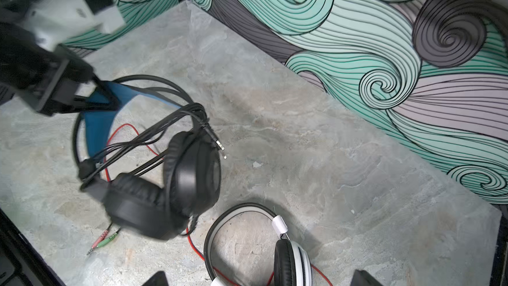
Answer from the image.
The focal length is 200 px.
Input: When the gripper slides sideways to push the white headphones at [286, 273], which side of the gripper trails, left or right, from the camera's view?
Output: left
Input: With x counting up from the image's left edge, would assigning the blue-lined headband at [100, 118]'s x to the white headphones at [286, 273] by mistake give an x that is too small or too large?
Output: too small
